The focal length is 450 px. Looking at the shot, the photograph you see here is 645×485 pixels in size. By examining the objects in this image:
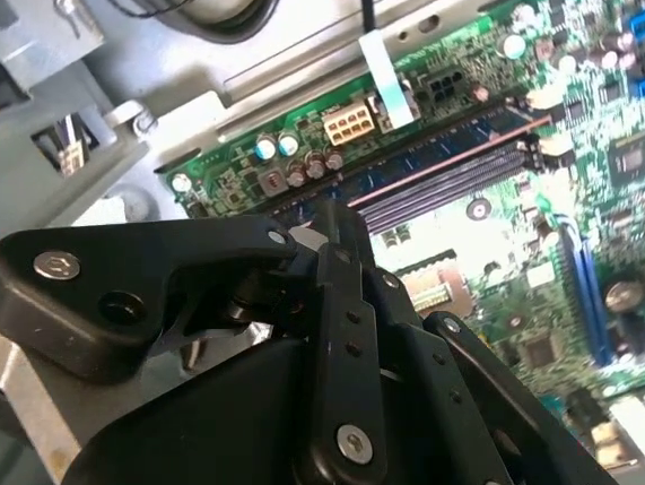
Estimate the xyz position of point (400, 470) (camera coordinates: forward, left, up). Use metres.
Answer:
(0.069, -0.012, -0.035)

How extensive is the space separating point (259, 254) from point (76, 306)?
47mm

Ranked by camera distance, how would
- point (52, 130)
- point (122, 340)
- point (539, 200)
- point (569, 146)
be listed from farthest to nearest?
point (539, 200), point (569, 146), point (52, 130), point (122, 340)

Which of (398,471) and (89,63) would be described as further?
(89,63)

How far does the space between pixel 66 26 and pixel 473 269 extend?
199 millimetres

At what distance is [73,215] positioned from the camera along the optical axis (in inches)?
5.04

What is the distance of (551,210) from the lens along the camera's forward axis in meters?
0.215

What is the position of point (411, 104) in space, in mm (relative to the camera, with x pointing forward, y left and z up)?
(178, -36, 55)

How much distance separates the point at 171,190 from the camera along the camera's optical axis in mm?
203

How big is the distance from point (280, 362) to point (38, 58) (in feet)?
0.406

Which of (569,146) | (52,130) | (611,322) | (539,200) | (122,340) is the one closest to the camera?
(122,340)

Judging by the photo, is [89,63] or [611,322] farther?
[611,322]

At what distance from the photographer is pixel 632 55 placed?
0.583ft

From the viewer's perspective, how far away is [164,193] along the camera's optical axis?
0.701ft

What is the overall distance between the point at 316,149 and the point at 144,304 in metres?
0.134

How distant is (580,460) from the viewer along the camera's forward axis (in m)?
0.084

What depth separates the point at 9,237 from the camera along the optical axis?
2.72 inches

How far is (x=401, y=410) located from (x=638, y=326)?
0.760 feet

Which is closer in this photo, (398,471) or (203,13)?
(398,471)

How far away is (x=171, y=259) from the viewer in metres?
0.086

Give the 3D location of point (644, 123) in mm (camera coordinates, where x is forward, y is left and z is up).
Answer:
(195, -143, 53)

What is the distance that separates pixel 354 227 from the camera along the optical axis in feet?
0.476
